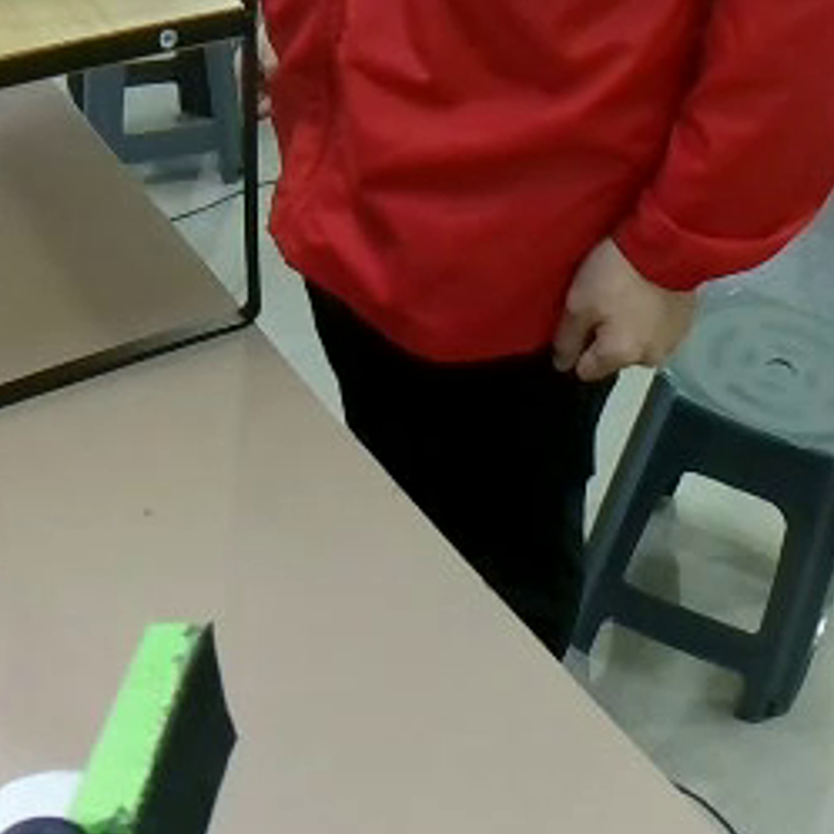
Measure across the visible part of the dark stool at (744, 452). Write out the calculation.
True size ≈ 43.4 cm
Edge pixels: (684, 654), (789, 305)
Size in pixels = √((789 - 684)² + (654 - 305)²) = 364 px
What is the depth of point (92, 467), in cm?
48.2
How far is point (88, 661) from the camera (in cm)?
40.1
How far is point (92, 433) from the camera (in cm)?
49.9
